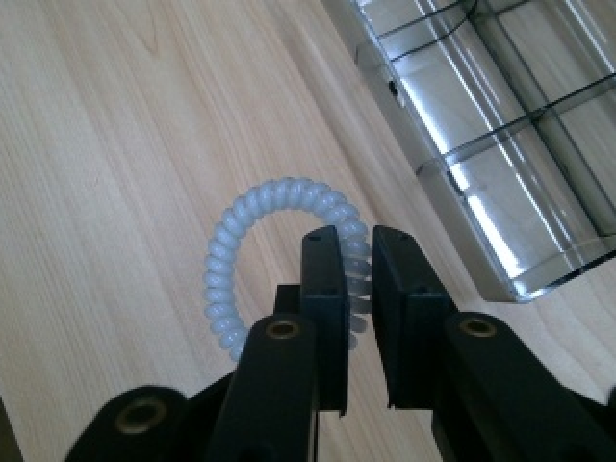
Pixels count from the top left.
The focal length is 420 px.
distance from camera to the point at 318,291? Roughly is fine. 3 inches
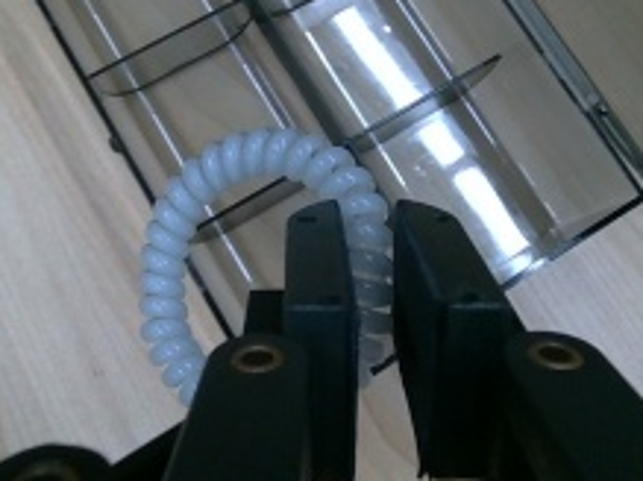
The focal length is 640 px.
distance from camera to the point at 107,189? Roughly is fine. 9 inches
